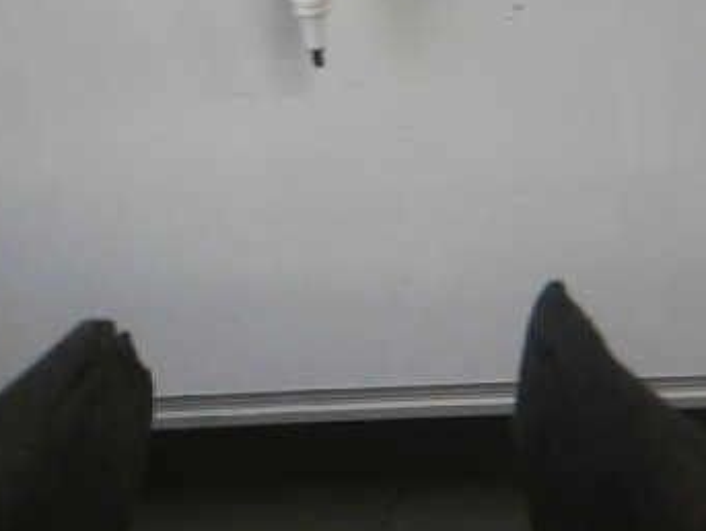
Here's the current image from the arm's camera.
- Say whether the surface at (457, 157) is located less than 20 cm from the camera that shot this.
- no
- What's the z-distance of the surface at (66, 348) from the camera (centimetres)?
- about 10.9 cm
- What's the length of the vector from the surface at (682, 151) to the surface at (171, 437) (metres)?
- about 0.281 m
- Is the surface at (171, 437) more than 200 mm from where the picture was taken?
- yes
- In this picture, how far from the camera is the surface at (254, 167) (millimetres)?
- about 431 mm
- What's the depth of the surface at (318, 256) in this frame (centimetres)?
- about 45.4 cm
